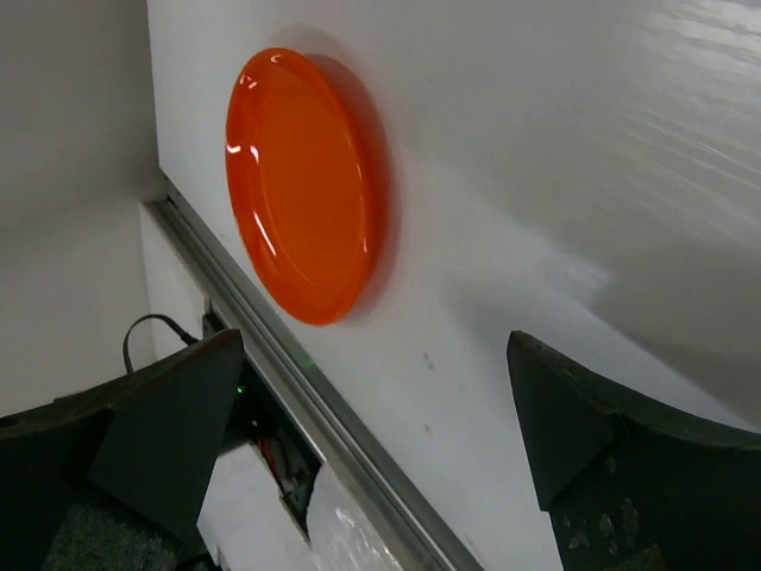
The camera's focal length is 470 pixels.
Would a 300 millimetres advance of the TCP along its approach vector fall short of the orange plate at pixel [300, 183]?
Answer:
no
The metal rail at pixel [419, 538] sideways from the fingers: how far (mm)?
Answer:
right: 23 millimetres
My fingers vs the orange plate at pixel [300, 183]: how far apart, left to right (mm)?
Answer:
left: 47 millimetres
